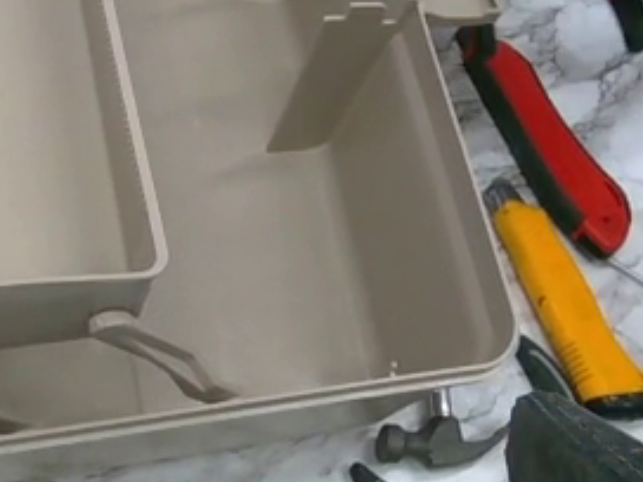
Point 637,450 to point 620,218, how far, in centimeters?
Somewhere around 39.6 cm.
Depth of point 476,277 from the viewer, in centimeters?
35.8 cm from the camera.
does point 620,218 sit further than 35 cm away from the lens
Yes
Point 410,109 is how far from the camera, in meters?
Estimated at 0.399 m.
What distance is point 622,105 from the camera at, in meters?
Looks like 0.558 m.
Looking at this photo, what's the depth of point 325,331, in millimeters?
Estimated at 437 mm.
